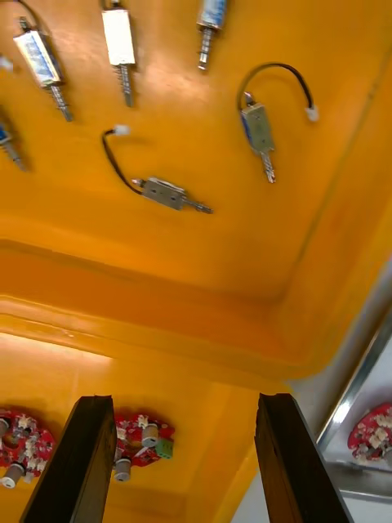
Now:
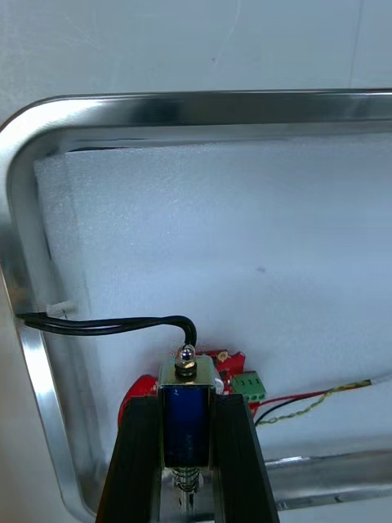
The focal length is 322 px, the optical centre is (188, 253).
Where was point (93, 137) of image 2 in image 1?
out of view
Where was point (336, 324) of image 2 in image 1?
out of view
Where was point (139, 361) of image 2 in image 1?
[375, 391]
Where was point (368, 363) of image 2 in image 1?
out of view
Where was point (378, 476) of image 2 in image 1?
out of view
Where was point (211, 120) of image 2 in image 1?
out of view
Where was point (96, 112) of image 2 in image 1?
out of view
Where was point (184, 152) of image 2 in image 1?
out of view
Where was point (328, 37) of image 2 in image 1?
out of view
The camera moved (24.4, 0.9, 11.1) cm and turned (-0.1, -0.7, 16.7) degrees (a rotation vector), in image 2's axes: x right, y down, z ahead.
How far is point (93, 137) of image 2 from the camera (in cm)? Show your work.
In image 1: out of view, so can't triangulate
Depth by eye: about 13.5 cm
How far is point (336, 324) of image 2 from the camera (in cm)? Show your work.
In image 1: out of view, so can't triangulate
Depth by eye: about 19.8 cm
